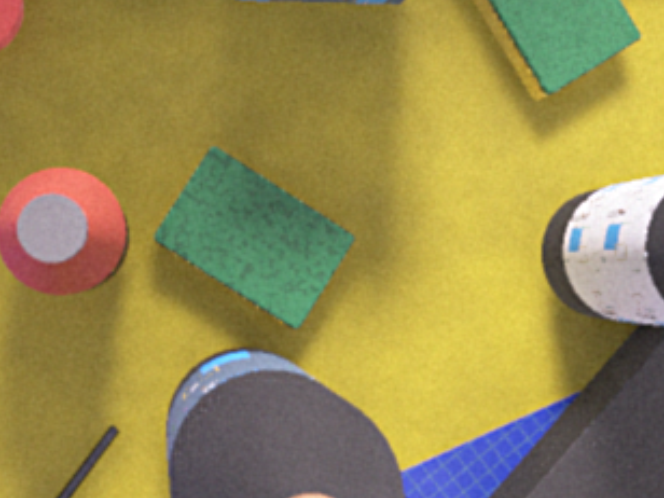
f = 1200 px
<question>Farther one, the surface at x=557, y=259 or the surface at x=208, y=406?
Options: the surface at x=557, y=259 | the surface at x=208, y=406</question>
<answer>the surface at x=557, y=259</answer>
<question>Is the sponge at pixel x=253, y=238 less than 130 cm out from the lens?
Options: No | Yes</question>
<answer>Yes</answer>
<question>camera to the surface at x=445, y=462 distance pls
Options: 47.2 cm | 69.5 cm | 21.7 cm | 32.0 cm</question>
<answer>69.5 cm</answer>
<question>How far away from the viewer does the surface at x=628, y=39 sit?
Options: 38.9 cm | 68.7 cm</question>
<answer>68.7 cm</answer>
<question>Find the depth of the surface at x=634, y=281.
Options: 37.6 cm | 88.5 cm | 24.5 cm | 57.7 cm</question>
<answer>57.7 cm</answer>
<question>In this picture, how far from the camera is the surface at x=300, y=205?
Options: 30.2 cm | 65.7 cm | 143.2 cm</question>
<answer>65.7 cm</answer>
